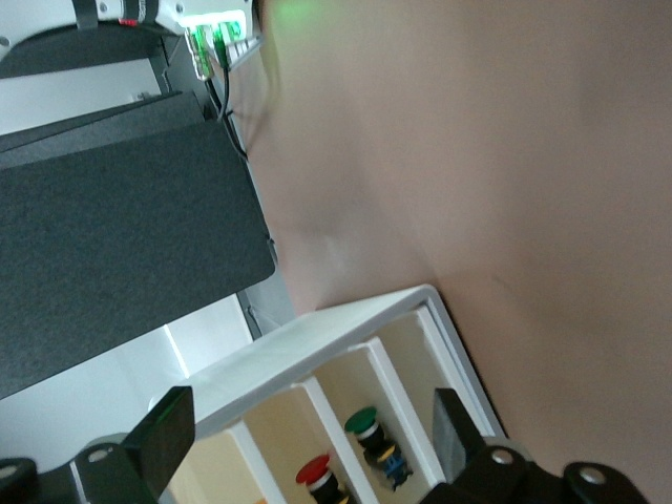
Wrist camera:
[request] Please tell me the depth of the green-capped button as seen from the camera. (Unit: centimeters)
It may not be in the frame, in which case answer "skip".
[reply] ~41.5 centimeters
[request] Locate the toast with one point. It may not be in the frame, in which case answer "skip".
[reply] skip
[request] Locate a red-capped button with one point. It may not be in the frame, in which case answer "skip".
[reply] <313, 470>
